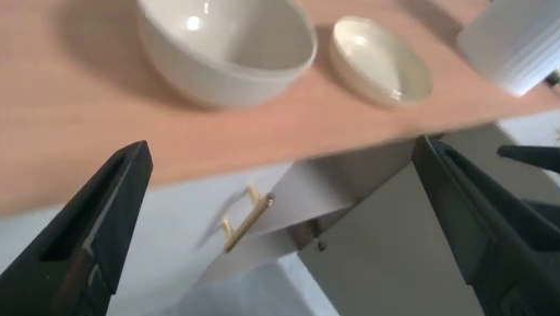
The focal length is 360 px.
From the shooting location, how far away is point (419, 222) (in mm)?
719

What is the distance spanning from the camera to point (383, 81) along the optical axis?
15.69 inches

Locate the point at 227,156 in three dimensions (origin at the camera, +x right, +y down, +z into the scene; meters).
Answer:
(-0.032, -0.001, 0.216)

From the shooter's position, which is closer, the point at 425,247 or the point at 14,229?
the point at 14,229

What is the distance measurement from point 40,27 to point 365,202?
69.6cm

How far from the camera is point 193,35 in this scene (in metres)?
0.284

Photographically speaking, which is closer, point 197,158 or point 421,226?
point 197,158

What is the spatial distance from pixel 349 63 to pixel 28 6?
0.875ft

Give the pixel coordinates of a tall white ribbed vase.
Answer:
[536,20]

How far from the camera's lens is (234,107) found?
0.242 meters

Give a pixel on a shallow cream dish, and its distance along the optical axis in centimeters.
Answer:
(380, 62), 42.8 centimeters

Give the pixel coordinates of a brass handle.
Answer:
(245, 217)

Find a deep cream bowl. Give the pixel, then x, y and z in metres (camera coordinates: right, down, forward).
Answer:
(226,36), at (-0.046, -0.103, 0.300)

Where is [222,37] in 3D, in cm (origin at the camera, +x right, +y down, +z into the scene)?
(-4.9, -10.1, 29.8)

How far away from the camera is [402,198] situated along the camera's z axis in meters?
0.727

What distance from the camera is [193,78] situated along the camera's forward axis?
21.7 cm

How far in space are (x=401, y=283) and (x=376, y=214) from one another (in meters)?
0.166

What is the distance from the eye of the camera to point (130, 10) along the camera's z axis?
269 millimetres

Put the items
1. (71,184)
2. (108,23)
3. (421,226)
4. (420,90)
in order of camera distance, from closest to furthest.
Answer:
1. (71,184)
2. (108,23)
3. (420,90)
4. (421,226)

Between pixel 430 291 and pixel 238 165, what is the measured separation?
2.249ft

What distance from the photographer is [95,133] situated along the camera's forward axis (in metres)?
0.183
